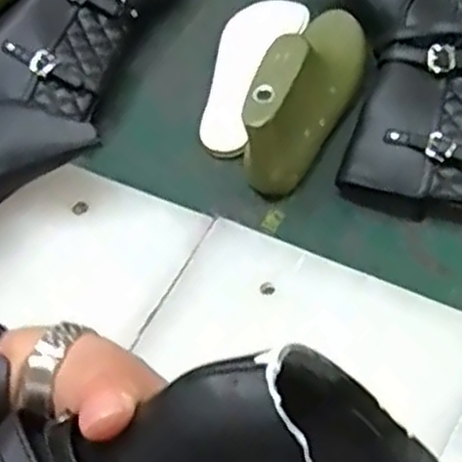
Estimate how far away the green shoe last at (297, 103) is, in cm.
56.9
